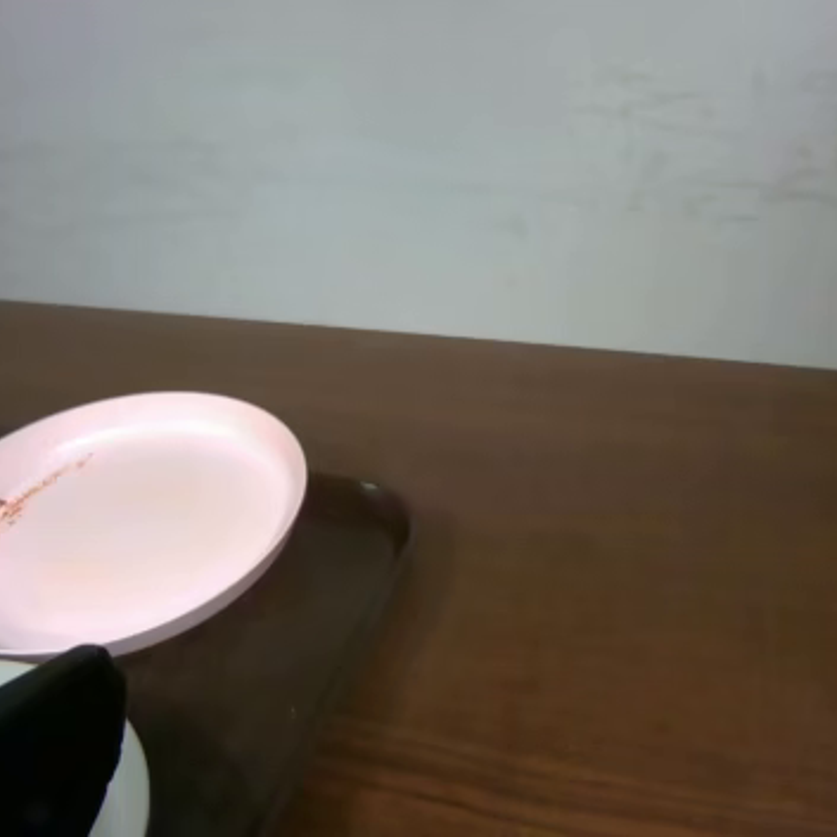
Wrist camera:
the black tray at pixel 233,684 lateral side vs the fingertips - Left.
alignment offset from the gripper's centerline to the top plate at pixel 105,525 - Left: 19.8 centimetres; down: 14.8 centimetres.
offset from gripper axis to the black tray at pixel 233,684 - Left: 10.5 centimetres; down: 16.3 centimetres.
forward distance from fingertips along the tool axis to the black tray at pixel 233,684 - 16.6 centimetres.
